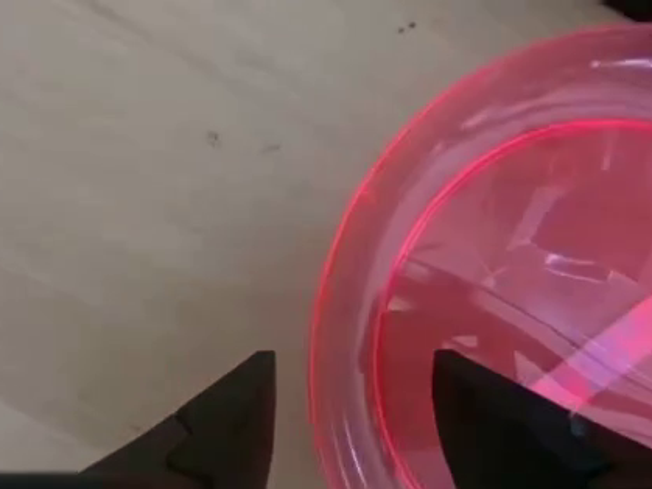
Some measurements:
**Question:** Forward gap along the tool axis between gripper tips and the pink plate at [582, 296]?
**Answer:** around 1.4 centimetres

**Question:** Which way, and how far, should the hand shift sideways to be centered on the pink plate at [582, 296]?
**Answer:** right 5.5 centimetres

